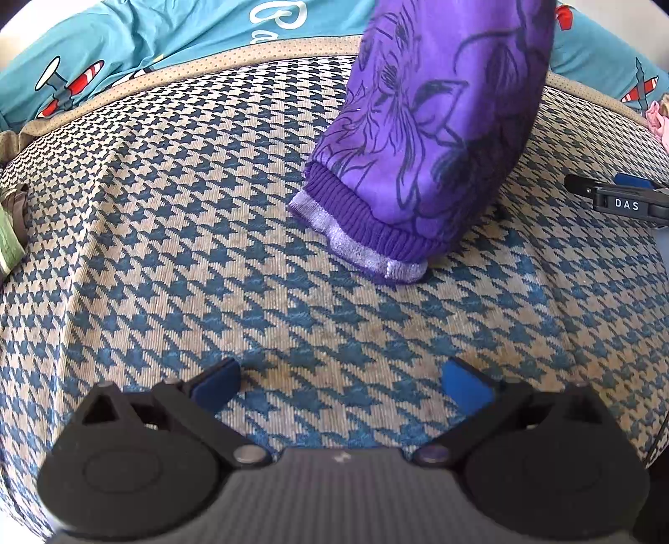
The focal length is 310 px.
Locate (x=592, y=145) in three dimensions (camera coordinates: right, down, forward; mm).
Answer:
(319, -183, 269)

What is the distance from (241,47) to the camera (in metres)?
0.300

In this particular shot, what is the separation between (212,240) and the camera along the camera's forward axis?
18.6 centimetres

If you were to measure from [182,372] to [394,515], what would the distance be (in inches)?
5.45

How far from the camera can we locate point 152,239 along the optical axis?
0.185 m

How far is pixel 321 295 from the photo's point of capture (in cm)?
16.9

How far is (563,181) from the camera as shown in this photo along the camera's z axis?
23.5cm

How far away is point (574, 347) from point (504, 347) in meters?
0.056

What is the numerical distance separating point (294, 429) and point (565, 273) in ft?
0.667

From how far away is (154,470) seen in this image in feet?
0.154

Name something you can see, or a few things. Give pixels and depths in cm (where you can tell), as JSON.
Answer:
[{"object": "purple garment", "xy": [435, 125]}, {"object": "houndstooth cushion", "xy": [208, 250], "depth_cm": 18.2}, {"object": "pink cloth", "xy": [658, 119]}]

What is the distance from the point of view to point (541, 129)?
26.4cm

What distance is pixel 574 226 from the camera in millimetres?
206

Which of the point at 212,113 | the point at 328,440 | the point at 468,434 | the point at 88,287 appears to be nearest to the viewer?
the point at 468,434

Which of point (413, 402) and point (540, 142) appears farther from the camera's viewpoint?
point (540, 142)

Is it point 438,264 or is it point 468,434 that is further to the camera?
point 438,264

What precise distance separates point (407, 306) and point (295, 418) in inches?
3.25

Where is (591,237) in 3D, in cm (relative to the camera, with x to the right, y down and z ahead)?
(21.4, -4.4, 20.2)
